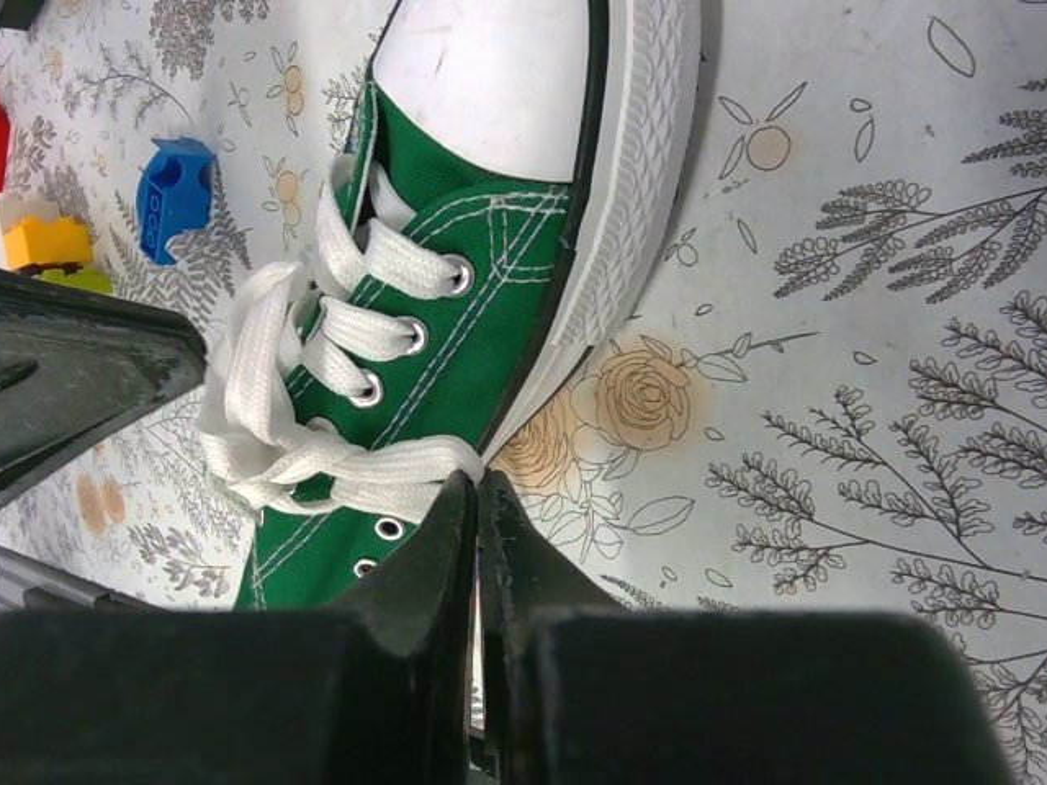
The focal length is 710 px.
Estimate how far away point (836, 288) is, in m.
0.15
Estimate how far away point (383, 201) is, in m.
0.17
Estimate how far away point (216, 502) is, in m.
0.34
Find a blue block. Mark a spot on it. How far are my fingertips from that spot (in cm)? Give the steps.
Where the fingertips would meet: pixel (478, 487), depth ≈ 14.9 cm
Blue block: pixel (174, 183), depth ≈ 28.5 cm
Ahead = object depth − fingertip depth = 28.5 − 14.9 = 13.6 cm
Right of the fingertips ≈ -12.4 cm
Down from the fingertips ≈ -10.6 cm
Total distance = √(ahead² + right² + down²) = √(13.6² + (-12.4)² + (-10.6)²) = 21.2 cm
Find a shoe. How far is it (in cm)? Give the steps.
Location: (406, 342)
Edges: (319, 220), (580, 364)
Size in the image = √((580 − 319)² + (364 − 220)²) = 298 px
Physical size ≈ 7.1 cm
Depth = focal length × physical size / size in the image = 710 × 7.1 / 298 = 16.9 cm
